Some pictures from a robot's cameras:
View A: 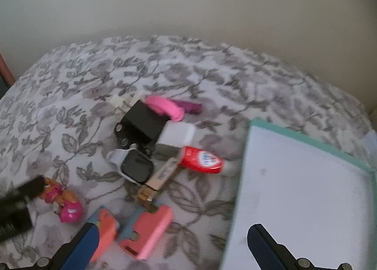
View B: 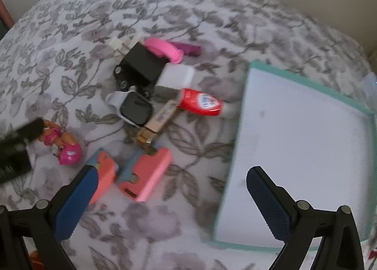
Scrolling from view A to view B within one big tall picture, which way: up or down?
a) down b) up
a) down
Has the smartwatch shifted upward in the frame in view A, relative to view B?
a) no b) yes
a) no
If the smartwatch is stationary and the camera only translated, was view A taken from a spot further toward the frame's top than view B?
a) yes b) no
a) yes
